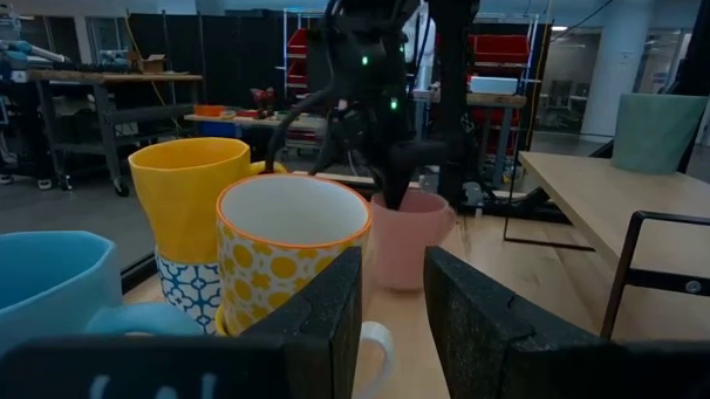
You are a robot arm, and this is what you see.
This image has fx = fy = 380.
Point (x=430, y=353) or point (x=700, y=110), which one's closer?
point (x=430, y=353)
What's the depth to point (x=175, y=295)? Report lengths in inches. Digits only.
12.2
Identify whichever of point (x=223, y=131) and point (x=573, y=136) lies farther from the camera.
point (x=573, y=136)
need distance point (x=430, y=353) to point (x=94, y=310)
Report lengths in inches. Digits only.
12.1
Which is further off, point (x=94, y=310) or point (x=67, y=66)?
point (x=67, y=66)
